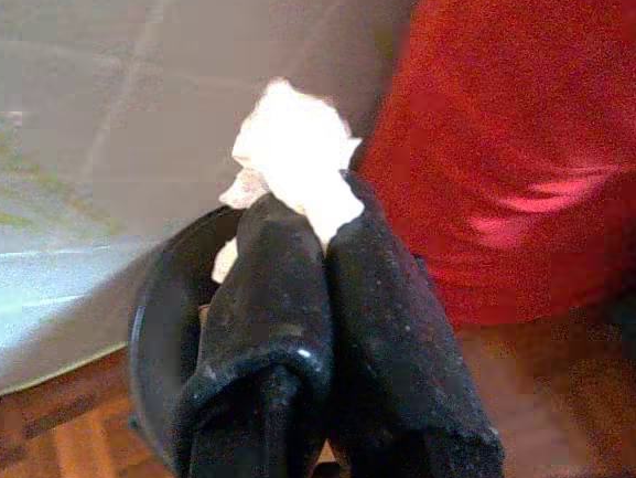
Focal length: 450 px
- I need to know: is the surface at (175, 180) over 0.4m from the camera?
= No.
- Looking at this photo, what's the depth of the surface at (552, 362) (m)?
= 0.819
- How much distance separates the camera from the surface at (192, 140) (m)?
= 0.290
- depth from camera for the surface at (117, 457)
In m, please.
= 0.710
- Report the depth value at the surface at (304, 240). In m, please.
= 0.066
